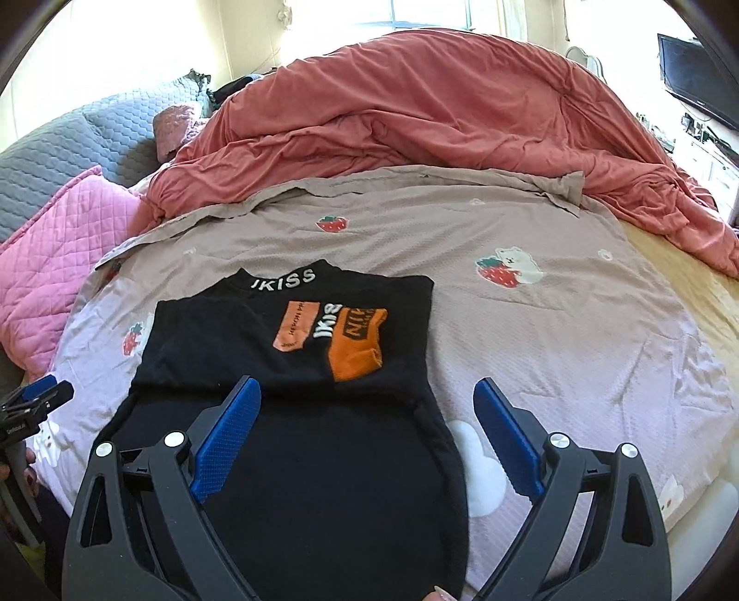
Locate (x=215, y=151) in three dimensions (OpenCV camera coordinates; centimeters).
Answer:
(-43.5, -43.5, 63.8)

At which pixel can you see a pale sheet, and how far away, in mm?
(554, 333), 272 mm

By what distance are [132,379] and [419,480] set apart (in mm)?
390

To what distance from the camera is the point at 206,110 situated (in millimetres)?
1251

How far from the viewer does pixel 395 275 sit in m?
0.38

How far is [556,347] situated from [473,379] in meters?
0.11

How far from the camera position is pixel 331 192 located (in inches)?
22.46

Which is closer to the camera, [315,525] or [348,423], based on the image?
[315,525]

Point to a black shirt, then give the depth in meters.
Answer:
(296, 439), 0.225 meters

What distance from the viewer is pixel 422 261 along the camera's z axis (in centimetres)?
38.6

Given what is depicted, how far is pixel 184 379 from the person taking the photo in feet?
0.86

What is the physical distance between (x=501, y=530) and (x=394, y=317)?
23.9cm

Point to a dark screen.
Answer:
(698,74)

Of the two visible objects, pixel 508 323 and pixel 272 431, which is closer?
pixel 272 431

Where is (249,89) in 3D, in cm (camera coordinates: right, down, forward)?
(-30.5, -55.6, 52.8)

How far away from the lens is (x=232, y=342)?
0.977 feet

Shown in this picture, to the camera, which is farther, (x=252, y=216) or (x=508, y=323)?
(x=252, y=216)

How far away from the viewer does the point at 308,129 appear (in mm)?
550

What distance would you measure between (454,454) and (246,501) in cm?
17.7

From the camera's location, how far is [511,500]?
6.43 inches

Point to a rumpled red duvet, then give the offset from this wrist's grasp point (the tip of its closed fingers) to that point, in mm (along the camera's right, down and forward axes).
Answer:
(439,125), offset (164, -443, 407)
